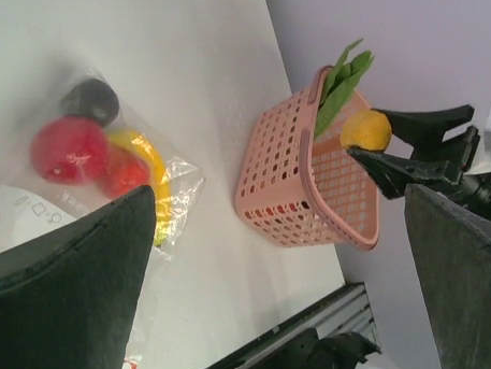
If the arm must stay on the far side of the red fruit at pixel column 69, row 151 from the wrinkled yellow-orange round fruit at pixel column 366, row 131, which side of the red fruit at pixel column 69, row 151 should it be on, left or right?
left
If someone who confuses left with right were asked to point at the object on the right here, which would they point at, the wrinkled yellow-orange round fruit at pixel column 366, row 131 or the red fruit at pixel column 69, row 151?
the red fruit
